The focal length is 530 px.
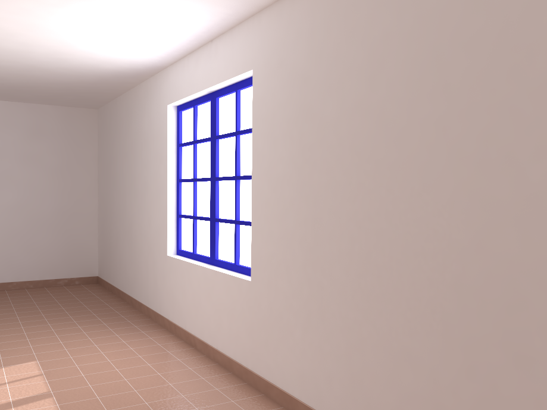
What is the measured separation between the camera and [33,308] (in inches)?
234

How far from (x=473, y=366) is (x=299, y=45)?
77.9 inches

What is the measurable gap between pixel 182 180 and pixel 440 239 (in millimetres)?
3246

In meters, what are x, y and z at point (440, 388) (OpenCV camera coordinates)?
(0.69, 0.76, 2.16)

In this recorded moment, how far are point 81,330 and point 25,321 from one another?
761 millimetres

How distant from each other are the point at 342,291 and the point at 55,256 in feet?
18.9

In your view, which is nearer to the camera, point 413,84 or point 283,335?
point 413,84

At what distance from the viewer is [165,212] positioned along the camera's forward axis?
512 cm

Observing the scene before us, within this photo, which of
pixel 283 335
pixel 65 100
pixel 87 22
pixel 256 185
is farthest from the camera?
pixel 65 100

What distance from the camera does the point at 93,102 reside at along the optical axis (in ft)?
23.2

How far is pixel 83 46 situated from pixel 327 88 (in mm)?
2482

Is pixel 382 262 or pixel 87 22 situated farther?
pixel 87 22

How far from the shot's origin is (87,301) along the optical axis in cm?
636

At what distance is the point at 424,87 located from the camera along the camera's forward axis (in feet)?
7.34

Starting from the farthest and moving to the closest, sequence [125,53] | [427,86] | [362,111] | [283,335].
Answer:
[125,53] > [283,335] > [362,111] > [427,86]

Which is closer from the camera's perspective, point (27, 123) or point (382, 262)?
point (382, 262)

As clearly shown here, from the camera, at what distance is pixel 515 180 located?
1.86 metres

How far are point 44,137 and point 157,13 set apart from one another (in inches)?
174

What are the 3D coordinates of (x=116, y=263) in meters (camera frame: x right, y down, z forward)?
(-2.00, 0.75, 6.76)

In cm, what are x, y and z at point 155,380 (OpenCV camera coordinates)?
(-82, 122, 367)

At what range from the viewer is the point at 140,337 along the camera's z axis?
4766 mm

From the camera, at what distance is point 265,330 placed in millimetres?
3428

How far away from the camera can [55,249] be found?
738 centimetres
